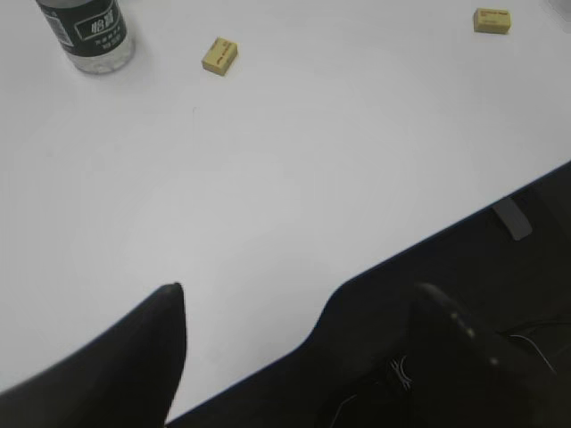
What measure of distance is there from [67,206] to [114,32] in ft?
0.499

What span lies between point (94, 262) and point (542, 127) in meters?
0.390

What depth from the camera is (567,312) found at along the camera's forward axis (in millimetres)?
1113

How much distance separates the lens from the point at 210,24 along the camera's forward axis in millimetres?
434

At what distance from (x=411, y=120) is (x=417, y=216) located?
92 millimetres

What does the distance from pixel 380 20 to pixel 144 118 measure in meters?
0.249

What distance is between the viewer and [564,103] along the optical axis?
403 millimetres

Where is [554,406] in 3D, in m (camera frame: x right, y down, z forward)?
(0.040, 0.031, 0.065)

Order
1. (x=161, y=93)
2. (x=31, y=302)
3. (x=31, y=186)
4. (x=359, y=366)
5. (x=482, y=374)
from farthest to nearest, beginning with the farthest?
(x=359, y=366), (x=161, y=93), (x=31, y=186), (x=31, y=302), (x=482, y=374)

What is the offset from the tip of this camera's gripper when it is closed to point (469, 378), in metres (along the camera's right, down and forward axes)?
(0.032, -0.001, -0.037)

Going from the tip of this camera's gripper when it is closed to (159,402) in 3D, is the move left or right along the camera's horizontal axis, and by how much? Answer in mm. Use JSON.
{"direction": "left", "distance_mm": 32}

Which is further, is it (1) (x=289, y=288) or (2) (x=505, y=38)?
(2) (x=505, y=38)

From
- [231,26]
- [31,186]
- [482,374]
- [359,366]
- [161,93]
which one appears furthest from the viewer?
[359,366]

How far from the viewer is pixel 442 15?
0.446 metres

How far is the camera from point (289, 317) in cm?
31.6

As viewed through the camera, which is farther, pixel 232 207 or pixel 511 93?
pixel 511 93

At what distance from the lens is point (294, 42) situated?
1.399 ft

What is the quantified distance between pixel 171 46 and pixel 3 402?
1.312 feet

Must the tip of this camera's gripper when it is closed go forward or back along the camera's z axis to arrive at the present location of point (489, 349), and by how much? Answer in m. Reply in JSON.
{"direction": "back", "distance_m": 0.036}

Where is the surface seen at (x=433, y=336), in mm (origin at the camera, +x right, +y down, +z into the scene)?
(34, 32, 101)

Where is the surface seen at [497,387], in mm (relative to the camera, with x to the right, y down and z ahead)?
(35, 31, 73)

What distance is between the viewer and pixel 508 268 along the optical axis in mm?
1159

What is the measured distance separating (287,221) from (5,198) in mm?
223

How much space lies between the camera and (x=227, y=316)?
1.034ft

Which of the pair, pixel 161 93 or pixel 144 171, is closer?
pixel 144 171

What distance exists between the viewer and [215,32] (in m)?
0.429

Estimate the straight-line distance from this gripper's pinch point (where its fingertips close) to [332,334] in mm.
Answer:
1003
